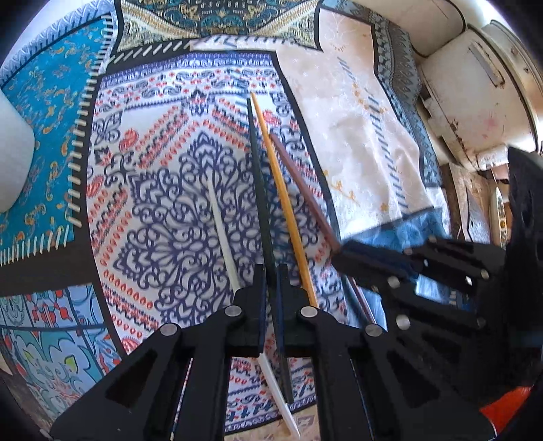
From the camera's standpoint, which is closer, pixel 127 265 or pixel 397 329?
pixel 397 329

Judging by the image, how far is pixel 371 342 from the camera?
58 millimetres

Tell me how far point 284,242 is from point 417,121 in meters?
0.296

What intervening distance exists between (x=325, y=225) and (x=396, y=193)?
107mm

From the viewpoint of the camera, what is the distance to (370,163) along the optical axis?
0.574 ft

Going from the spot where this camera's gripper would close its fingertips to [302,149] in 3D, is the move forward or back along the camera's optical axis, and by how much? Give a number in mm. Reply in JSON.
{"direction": "forward", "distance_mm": 23}

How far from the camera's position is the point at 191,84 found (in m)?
0.134

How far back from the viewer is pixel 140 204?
11.2 centimetres

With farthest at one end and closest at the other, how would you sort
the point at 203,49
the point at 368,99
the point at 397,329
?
the point at 368,99 → the point at 203,49 → the point at 397,329

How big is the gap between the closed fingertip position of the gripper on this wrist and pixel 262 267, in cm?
2.0

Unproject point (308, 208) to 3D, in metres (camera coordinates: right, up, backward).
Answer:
(0.025, 0.007, -0.144)

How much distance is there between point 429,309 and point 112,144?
8.45 inches

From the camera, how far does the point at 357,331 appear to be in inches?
2.60

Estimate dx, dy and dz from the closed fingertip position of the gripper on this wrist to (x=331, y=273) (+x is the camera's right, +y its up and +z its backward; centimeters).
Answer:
(4.3, -0.5, -1.4)

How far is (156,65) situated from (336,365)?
0.228 m

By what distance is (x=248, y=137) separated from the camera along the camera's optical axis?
14.2 centimetres

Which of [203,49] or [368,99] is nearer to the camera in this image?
[203,49]

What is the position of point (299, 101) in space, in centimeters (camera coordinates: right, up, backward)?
(2.4, 10.3, -16.1)

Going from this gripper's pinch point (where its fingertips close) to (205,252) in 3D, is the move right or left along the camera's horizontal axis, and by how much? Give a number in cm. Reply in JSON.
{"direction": "left", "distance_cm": 4.0}

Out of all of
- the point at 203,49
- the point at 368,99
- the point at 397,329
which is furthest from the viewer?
the point at 368,99

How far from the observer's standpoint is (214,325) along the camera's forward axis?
0.232 ft

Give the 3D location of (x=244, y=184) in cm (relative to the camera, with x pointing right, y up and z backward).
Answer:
(-1.8, 2.2, -13.5)

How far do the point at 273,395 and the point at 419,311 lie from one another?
122 millimetres

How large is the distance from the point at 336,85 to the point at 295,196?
5.63 inches

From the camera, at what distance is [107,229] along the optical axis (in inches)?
4.00

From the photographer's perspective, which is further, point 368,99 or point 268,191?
point 368,99

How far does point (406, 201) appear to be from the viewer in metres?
0.188
